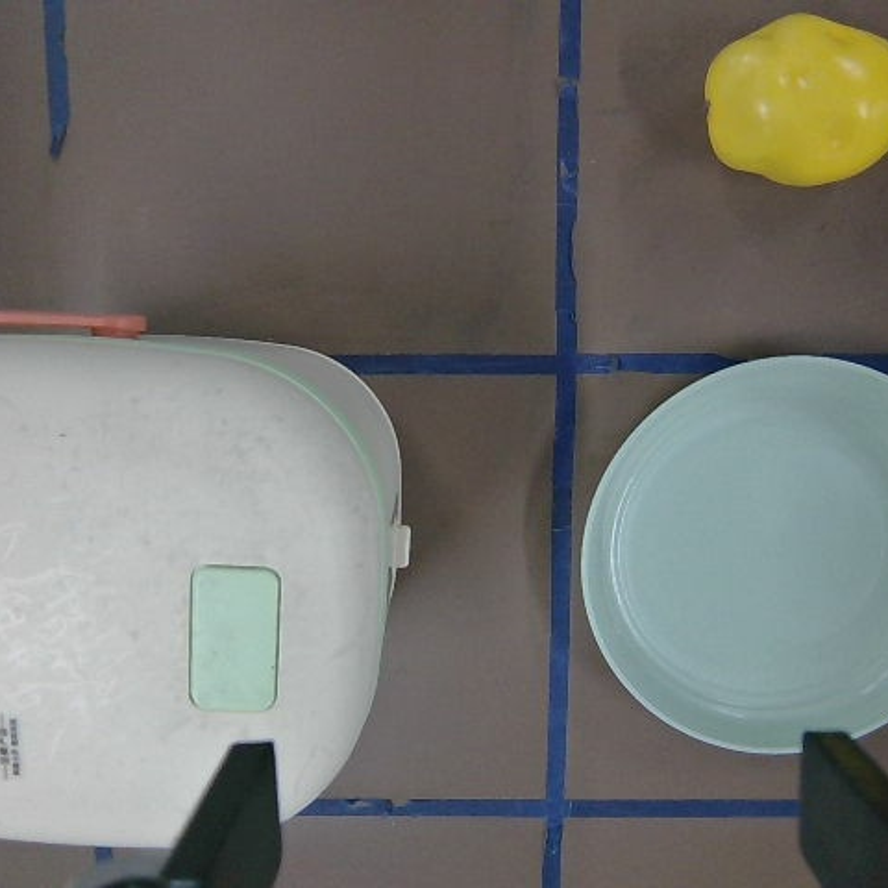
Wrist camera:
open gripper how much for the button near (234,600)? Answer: 1.0 inches
